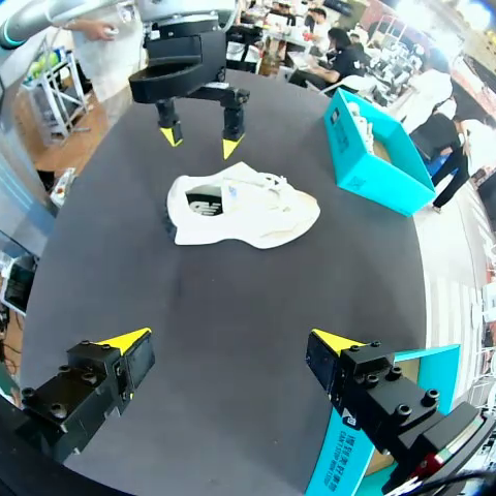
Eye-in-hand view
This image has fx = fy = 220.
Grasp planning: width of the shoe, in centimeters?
13.5 centimeters
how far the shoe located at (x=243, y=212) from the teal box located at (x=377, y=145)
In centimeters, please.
71.8 centimeters
